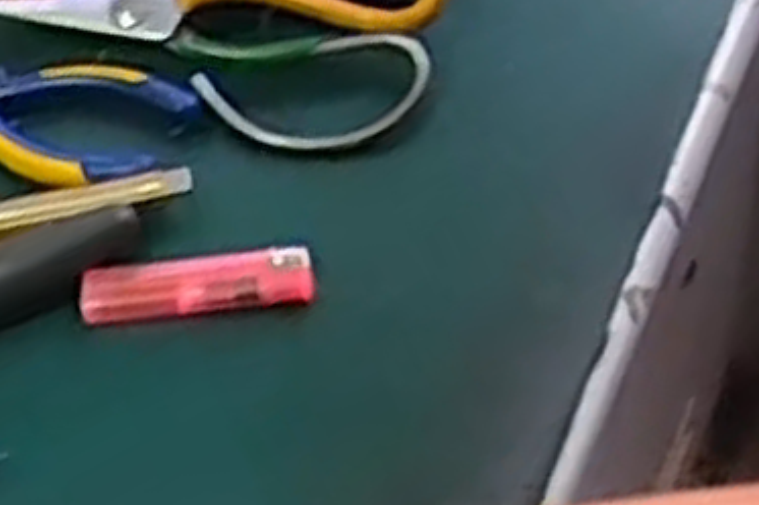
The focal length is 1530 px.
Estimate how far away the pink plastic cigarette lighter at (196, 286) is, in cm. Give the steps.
Endpoints: (77, 299), (314, 273)
Physical size ≈ 8.1 cm
Apparent size = √((314 - 77)² + (299 - 273)²) = 238 px
Distance from the camera = focal length × physical size / apparent size = 1530 × 8.1 / 238 = 52.1 cm
